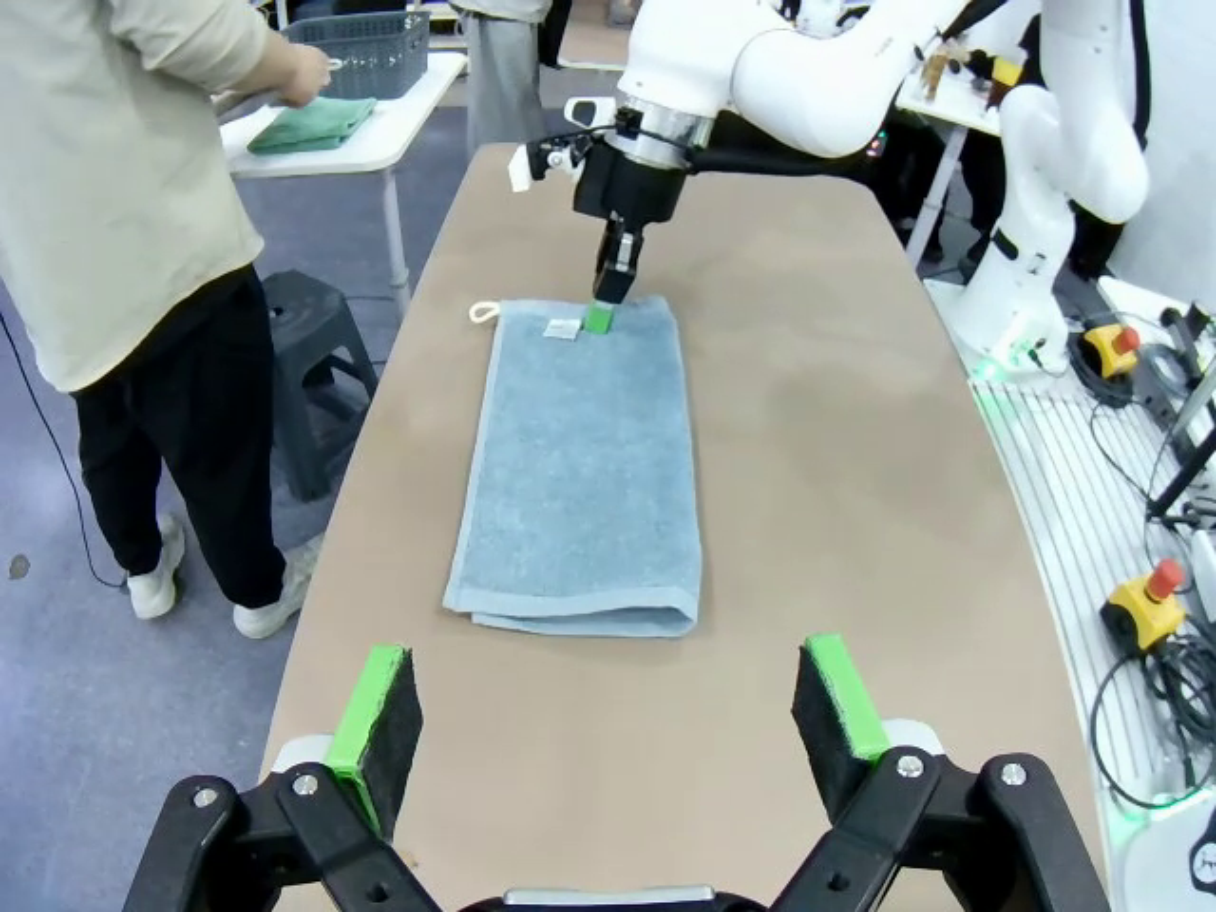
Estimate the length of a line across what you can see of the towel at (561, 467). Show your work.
Actual size ≈ 17.8 cm
Endpoints: (472, 467), (692, 467)
Apparent size = 692 - 472 = 220 px
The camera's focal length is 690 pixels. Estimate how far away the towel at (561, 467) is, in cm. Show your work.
Depth = focal length × actual size / apparent size = 690 × 17.8 / 220 = 55.8 cm
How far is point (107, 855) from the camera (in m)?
0.96
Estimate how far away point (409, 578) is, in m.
0.48
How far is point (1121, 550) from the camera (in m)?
0.71
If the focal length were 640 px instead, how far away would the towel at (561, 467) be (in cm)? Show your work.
Depth = focal length × actual size / apparent size = 640 × 17.8 / 220 = 51.8 cm
